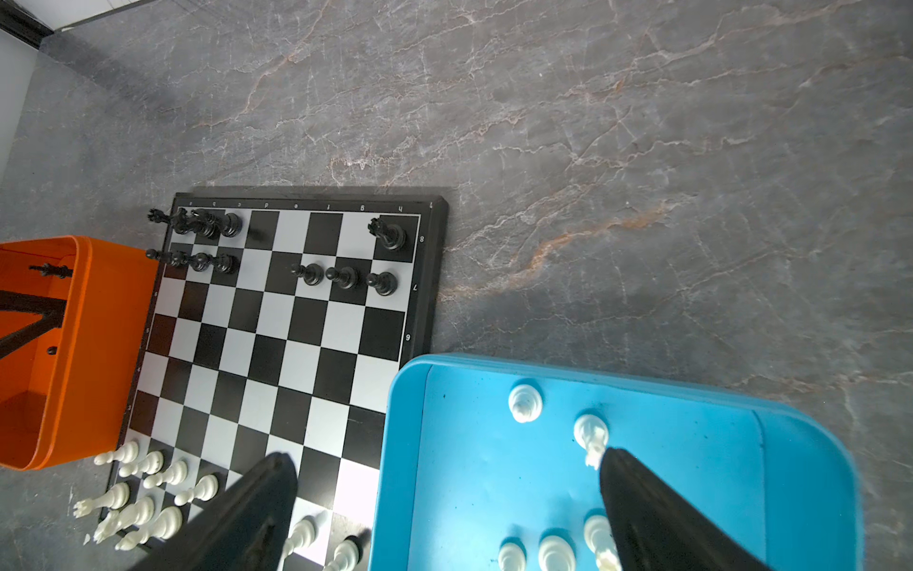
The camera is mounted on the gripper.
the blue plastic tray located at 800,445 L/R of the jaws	Right.
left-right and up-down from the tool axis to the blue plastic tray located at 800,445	15 cm right; 3 cm down.
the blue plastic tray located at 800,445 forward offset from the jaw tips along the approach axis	3 cm.
